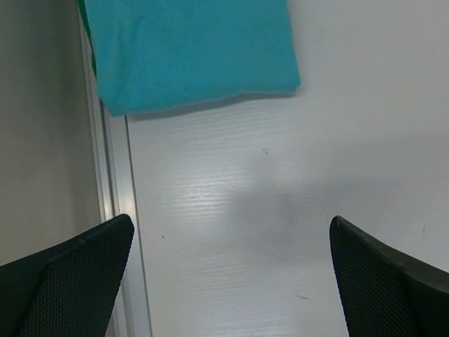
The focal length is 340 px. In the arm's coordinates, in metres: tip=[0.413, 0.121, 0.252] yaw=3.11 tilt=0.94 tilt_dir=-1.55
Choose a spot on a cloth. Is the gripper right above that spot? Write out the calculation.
Cloth: at (191, 36)
Where the gripper would land: (251, 209)
Error right in the image ≈ -0.054 m
Error up in the image ≈ 0.163 m
Image right, in the arm's axes = (cos(yaw), sin(yaw)) = (cos(3.11), sin(3.11)) = (-1.000, 0.032)
Image up, in the arm's axes = (-sin(yaw), cos(yaw)) = (-0.032, -1.000)
Move = error right × image right + error up × image up = -0.054 × (-1.000, 0.032) + 0.163 × (-0.032, -1.000) = (0.049, -0.165) m
Goal = tip + move = (0.413, 0.121) + (0.049, -0.165) = (0.462, -0.044) m
Distance to move = √(0.049² + (-0.165)²) = 0.172 m
Lined up (within 0.02 m)? 0.172 ≥ 0.02, so no
